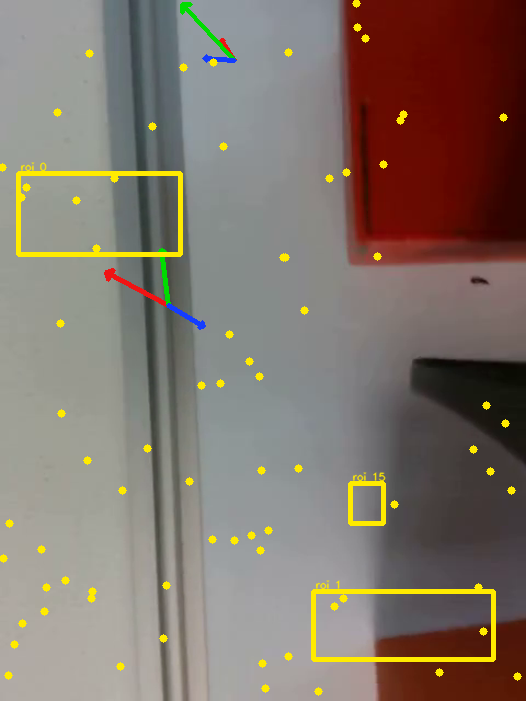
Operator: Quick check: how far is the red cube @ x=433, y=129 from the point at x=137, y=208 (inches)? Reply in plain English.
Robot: The distance is about 3.1 in.
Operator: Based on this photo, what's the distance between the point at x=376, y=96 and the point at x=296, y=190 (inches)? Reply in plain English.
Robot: roughly 2.0 in
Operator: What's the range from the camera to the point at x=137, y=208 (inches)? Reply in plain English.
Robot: Depth: 6.4 in.
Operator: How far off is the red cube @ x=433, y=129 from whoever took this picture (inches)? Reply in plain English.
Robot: Maybe 4.3 in.
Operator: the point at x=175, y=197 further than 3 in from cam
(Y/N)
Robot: Y
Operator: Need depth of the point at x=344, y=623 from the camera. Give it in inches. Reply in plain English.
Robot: Depth: 6.5 in.
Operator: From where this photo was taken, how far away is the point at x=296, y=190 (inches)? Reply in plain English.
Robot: 6.2 in or so.
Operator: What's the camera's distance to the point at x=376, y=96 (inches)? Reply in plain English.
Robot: The point at x=376, y=96 sits about 4.3 in away.
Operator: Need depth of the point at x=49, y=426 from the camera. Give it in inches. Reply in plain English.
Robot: Its depth is about 6.7 in.
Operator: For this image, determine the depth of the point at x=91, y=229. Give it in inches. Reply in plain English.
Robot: Close to 6.5 in.
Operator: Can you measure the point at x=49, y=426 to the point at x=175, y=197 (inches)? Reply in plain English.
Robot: Looks like 2.6 in.
